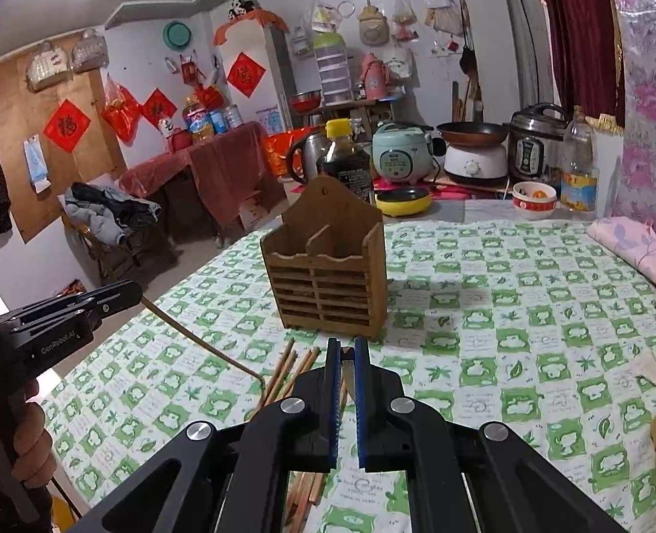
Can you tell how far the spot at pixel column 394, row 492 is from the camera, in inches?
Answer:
8 in, roughly.
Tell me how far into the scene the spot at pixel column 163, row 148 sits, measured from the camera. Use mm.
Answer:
Close to 2373 mm.
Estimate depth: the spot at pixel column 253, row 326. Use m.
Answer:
0.45 m.
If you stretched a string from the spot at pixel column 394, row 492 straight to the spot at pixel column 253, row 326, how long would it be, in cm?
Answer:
Straight line: 32 cm.
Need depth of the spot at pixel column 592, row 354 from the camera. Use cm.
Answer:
Estimated at 25 cm.
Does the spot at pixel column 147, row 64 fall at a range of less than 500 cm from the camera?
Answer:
yes
